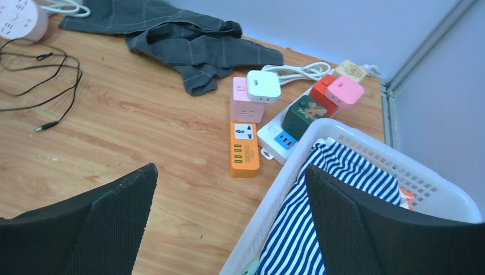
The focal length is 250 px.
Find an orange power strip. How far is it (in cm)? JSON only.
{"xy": [245, 156], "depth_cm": 42.9}
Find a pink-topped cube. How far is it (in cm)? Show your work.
Position in the image: (344, 91)
Opposite edges: (333, 81), (356, 102)
Span in the image = √((356 − 333)² + (102 − 81)²) = 31 px
Real span ≈ 5.7 cm
Distance from the camera = focal length × real span ÷ span in the image = 250 × 5.7 ÷ 31 = 46.0 cm
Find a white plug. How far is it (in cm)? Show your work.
Position in the image: (261, 80)
Opposite edges: (247, 86), (280, 86)
Span in the image = 280 − 247 = 33 px
Real span ≈ 5.8 cm
Distance from the camera = focal length × real span ÷ span in the image = 250 × 5.8 ÷ 33 = 43.9 cm
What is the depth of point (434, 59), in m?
0.555
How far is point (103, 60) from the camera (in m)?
0.553
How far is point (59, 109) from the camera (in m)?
0.466
